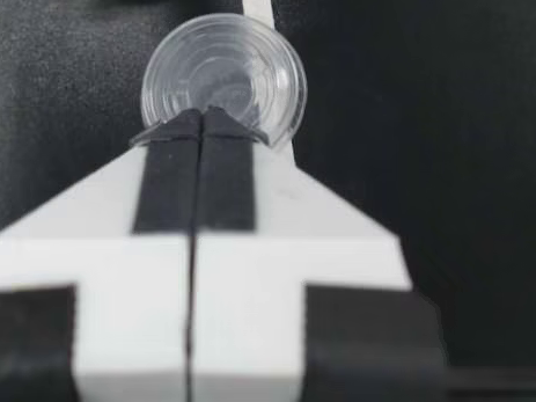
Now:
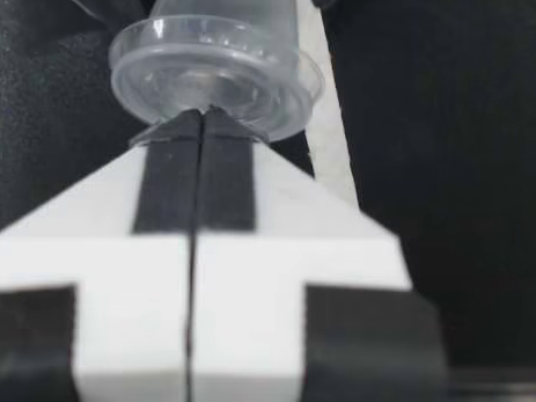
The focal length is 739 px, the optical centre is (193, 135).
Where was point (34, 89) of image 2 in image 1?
[55, 133]
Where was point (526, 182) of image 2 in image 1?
[431, 223]
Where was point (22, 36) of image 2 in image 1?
[49, 91]
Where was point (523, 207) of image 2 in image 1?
[429, 242]
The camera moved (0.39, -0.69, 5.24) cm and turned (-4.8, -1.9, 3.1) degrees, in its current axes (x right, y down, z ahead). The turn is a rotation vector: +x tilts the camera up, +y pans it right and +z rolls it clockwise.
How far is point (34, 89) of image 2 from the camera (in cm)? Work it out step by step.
Match in image 1: (55, 133)
Lens distortion: small
Corrected for the turn = (55, 133) rotated by (4.8, 1.9, -3.1) degrees = (78, 78)
Disparity in x = 78 - 34 = 44 px
Pixels from centre = 78 - 193 = -115 px
Depth = (focal length * move right - pixels from centre * move ahead) / disparity = (739 * 0.39 - (-115) * 5.24) / 44 = (288.21 - (-602.6)) / 44 = 890.81 / 44 = 20.2 cm
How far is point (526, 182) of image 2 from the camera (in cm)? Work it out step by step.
Match in image 1: (431, 223)
Lens distortion: small
Corrected for the turn = (431, 223) rotated by (4.8, 1.9, -3.1) degrees = (460, 148)
Disparity in x = 460 - 526 = -66 px
Pixels from centre = 460 - 193 = 267 px
Depth = (focal length * move right - pixels from centre * move ahead) / disparity = (739 * 0.39 - 267 * 5.24) / (-66) = (288.21 - 1399.08) / (-66) = -1110.87 / (-66) = 16.8 cm
